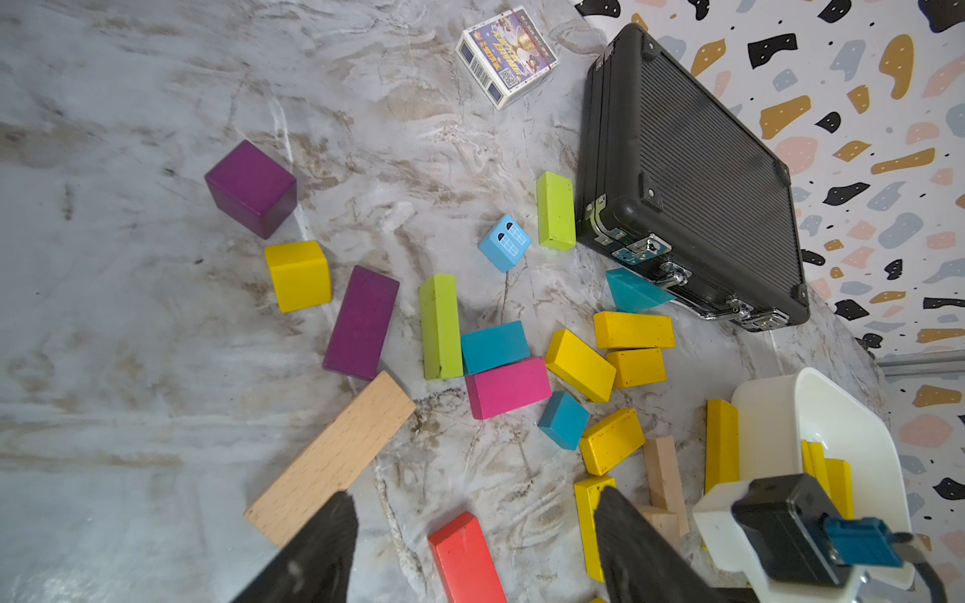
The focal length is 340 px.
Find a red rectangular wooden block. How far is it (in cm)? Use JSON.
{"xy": [465, 559], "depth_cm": 19.5}
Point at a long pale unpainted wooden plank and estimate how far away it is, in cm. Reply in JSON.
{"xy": [334, 460], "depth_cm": 17.6}
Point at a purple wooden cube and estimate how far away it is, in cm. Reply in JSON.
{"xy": [251, 187], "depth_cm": 17.0}
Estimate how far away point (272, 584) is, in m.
0.063
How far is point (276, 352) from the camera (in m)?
0.187
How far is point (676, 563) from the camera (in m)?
0.065
